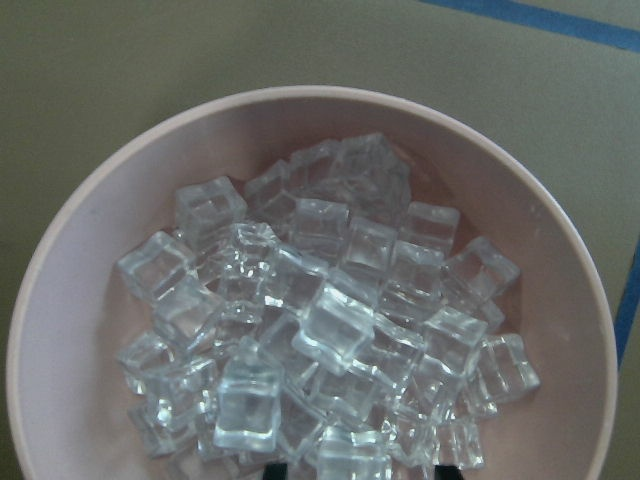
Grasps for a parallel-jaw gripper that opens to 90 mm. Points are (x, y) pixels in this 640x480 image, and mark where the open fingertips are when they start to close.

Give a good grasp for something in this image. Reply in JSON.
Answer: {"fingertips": [[286, 242], [385, 405]]}

